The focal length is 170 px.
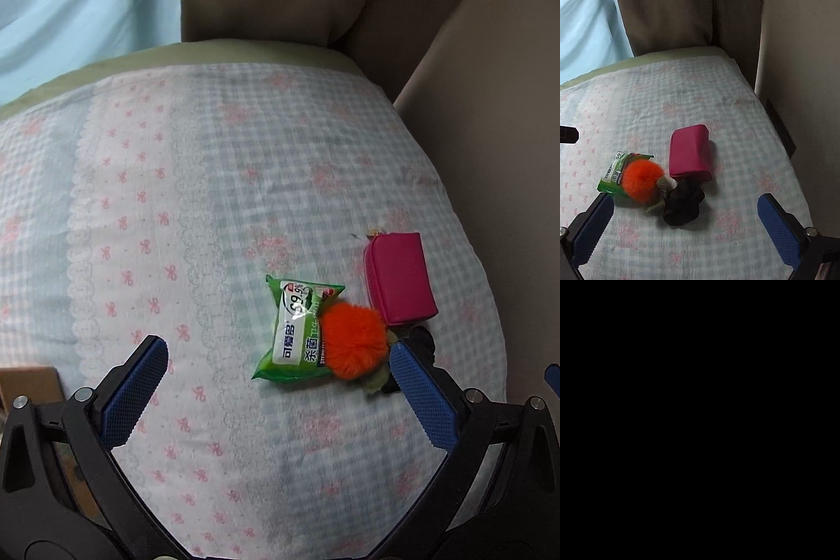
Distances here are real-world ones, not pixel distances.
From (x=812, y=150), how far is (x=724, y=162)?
31.4 cm

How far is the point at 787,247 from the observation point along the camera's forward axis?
0.223 ft

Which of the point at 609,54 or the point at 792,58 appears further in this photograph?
the point at 609,54

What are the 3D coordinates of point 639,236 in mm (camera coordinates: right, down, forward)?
(-97, 160, 238)

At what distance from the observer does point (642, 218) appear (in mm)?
257

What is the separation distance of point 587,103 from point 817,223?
827 millimetres

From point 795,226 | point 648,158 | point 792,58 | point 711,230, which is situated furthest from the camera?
point 792,58

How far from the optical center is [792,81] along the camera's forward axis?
1.555 ft

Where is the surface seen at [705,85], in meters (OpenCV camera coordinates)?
(0.018, -0.151, 0.457)

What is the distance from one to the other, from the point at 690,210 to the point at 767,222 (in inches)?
6.02

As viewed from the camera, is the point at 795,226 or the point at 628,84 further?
the point at 628,84

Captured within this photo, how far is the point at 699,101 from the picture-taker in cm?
42.0

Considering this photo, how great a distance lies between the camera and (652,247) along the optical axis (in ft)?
0.740

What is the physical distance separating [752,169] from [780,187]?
61mm

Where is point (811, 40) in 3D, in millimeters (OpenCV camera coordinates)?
(301, -264, 325)

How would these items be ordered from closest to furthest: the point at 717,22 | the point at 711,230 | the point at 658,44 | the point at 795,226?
the point at 795,226 → the point at 711,230 → the point at 717,22 → the point at 658,44

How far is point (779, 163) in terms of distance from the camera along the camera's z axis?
11.37 inches

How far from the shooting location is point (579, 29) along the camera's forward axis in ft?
2.014

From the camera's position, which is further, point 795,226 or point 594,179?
point 594,179

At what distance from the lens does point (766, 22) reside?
0.497 meters

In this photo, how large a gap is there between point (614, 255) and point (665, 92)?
1.338 feet

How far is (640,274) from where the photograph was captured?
0.642 feet

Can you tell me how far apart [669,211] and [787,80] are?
53.4 centimetres
